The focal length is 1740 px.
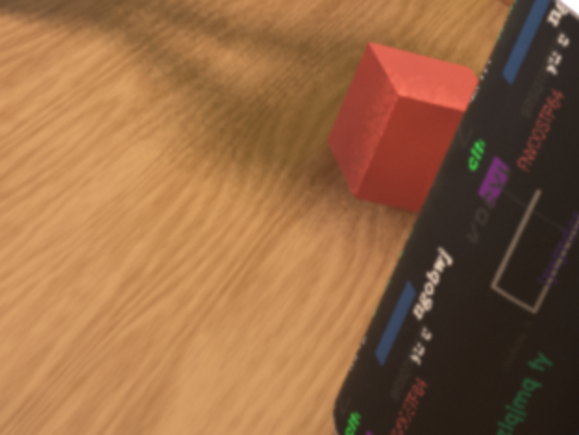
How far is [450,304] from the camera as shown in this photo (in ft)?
1.17

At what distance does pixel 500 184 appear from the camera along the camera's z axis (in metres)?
0.34

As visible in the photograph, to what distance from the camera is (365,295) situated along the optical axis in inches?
18.11

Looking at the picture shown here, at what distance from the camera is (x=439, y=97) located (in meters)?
0.51
